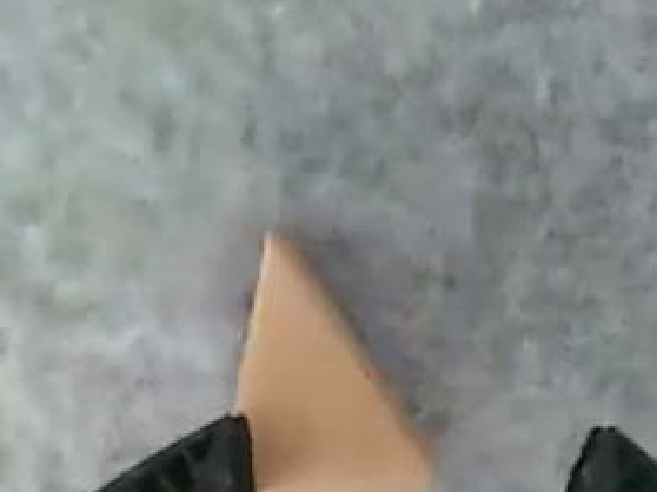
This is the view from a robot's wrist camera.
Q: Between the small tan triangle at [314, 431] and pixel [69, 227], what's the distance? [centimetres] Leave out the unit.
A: 3.7
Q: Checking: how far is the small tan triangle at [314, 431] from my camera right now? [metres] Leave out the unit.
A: 0.119
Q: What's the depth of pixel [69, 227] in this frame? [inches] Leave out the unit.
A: 4.9
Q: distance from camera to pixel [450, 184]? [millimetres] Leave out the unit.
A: 124
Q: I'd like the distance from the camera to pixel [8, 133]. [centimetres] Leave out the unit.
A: 12.3
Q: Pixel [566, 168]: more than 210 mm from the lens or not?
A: no
